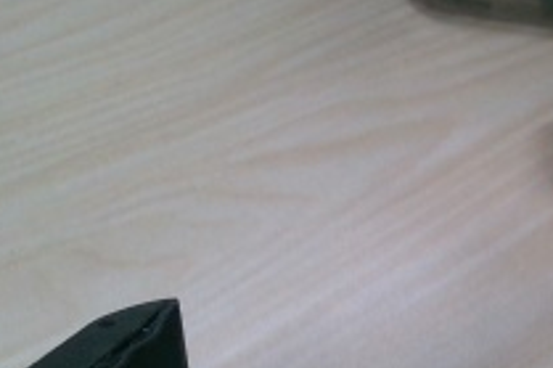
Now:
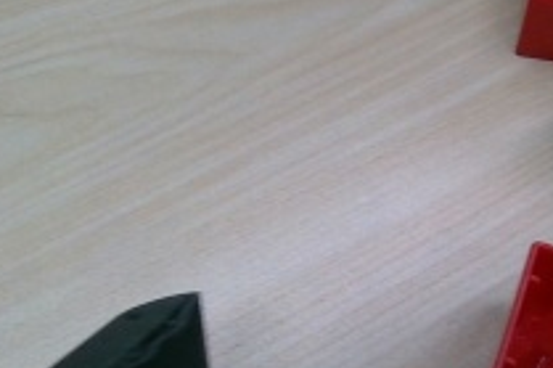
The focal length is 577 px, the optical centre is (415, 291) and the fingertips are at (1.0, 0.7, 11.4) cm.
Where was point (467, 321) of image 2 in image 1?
out of view
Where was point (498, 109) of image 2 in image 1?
[547, 252]
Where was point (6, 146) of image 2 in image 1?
[110, 296]
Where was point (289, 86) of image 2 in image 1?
[357, 230]
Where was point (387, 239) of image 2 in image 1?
out of view
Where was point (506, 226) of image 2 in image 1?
out of view
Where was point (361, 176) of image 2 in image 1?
[426, 323]
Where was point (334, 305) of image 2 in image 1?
out of view
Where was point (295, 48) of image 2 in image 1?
[359, 191]
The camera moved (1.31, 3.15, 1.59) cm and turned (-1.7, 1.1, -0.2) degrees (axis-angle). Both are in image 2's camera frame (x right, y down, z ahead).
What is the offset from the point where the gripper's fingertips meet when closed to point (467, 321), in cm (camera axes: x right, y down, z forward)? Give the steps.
Same point in image 1: out of view, so can't triangulate
Estimated depth ≈ 12.0 cm
Right of the camera = (x - centre x) × depth / focal length = (467 - 415) × 12.0 / 577 = 1.1 cm
Down from the camera = (y - centre y) × depth / focal length = (321 - 291) × 12.0 / 577 = 0.6 cm
From the fingertips = (right, down, depth) - fingertips = (1.1, 0.6, 12.0) - (1.0, 0.7, 11.4) = (0.1, -0.1, 0.6) cm
Between the fingers? maybe
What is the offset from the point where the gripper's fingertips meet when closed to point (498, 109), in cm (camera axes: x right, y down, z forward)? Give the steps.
Same point in image 1: (547, 252)
Lens distortion: small
Corrected for the turn = (547, 252) rotated by (1.7, -1.1, 0.2) degrees = (536, 235)
Disparity in y = 235 - 109 = 126 px
Pixels from centre = 235 - 291 = -56 px
Depth = (focal length × move down - pixels from centre × move ahead) / disparity = (577 × 3.15 - (-56) × 1.59) / 126 = (1817.55 - (-89.04)) / 126 = 1906.59 / 126 = 15.1 cm
Right of the camera = (x - centre x) × depth / focal length = (498 - 415) × 15.1 / 577 = 2.2 cm
Down from the camera = (y - centre y) × depth / focal length = (109 - 291) × 15.1 / 577 = -4.8 cm
From the fingertips = (right, down, depth) - fingertips = (2.2, -4.8, 15.1) - (1.0, 0.7, 11.4) = (1.2, -5.5, 3.7) cm
Between the fingers? no
